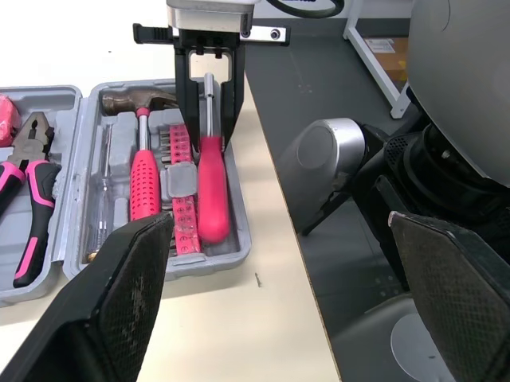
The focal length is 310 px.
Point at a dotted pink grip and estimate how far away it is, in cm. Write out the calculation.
Position in the image: (146, 200)
Opposite edges: (131, 185), (158, 185)
Apparent size = 158 - 131 = 27 px
True size: about 2.0 cm
Distance = focal length * true size / apparent size = 310 * 2.0 / 27 = 23.0 cm
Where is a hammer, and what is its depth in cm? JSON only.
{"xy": [140, 99], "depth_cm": 28.6}
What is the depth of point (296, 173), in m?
0.403
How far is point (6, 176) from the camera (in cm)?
22.6
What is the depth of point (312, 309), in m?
0.210
